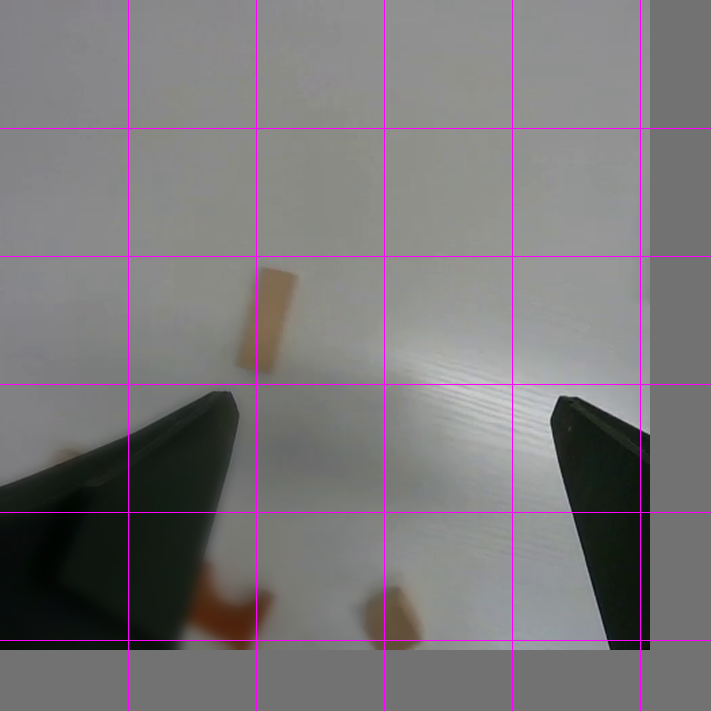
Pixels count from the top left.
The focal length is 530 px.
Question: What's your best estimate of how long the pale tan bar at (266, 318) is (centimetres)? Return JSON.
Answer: {"result_cm": 7.9}

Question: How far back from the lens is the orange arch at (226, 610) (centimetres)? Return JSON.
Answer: {"result_cm": 36.4}

